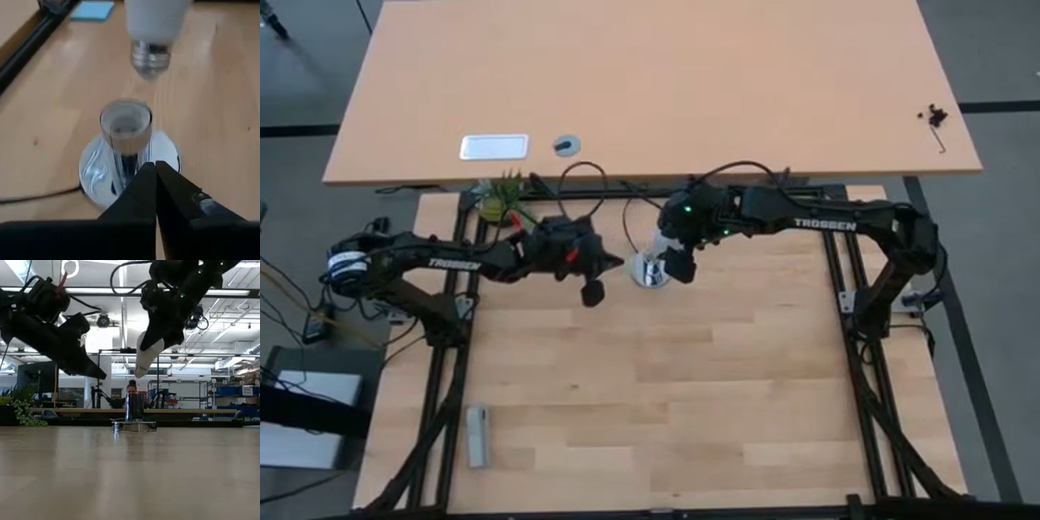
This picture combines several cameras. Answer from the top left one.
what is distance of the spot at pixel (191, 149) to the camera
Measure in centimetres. around 24.5 centimetres
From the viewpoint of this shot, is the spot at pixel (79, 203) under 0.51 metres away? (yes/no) yes
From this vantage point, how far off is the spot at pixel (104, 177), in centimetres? around 20.9 centimetres
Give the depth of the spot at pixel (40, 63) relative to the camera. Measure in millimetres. around 381 millimetres
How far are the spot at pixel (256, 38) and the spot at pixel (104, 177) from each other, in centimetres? around 34.9 centimetres
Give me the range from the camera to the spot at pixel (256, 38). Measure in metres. around 0.382 metres
